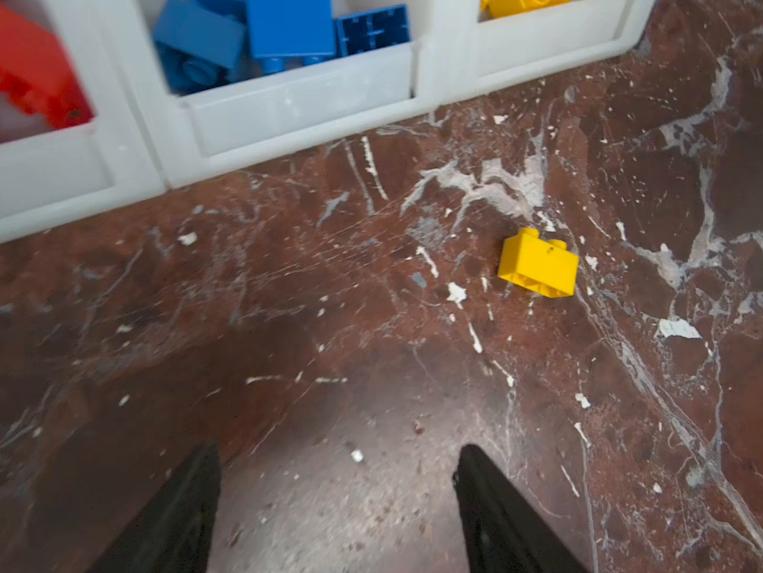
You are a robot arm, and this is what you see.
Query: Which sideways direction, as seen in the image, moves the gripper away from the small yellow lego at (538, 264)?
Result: Left
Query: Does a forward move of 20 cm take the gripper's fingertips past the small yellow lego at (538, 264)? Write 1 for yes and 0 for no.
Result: 1
